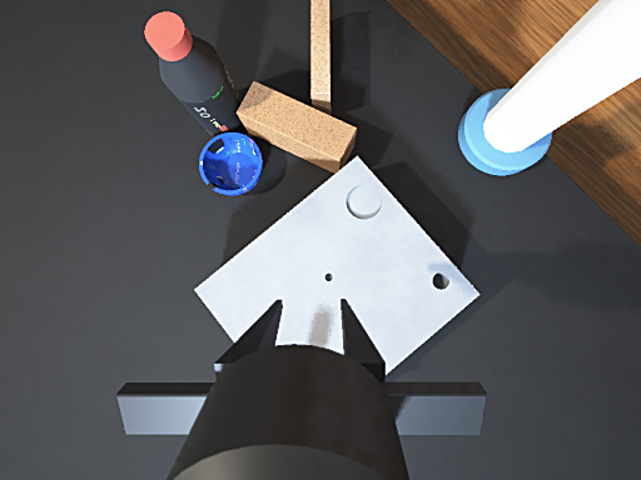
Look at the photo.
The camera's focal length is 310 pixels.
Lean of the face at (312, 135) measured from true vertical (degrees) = 90°
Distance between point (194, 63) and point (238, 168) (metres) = 0.118 m
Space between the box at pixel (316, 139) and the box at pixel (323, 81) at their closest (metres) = 0.011 m
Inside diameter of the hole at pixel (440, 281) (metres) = 0.015 m
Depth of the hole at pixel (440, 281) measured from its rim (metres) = 0.020 m
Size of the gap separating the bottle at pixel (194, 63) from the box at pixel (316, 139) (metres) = 0.006 m
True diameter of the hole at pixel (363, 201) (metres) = 0.033 m
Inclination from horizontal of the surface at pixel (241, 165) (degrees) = 0°
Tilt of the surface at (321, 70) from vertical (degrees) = 90°
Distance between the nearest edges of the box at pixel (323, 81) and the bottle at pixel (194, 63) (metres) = 0.075 m
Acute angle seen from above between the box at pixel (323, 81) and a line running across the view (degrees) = 90°
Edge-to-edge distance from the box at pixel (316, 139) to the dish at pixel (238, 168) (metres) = 0.011 m
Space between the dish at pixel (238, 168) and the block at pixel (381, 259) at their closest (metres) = 0.055 m
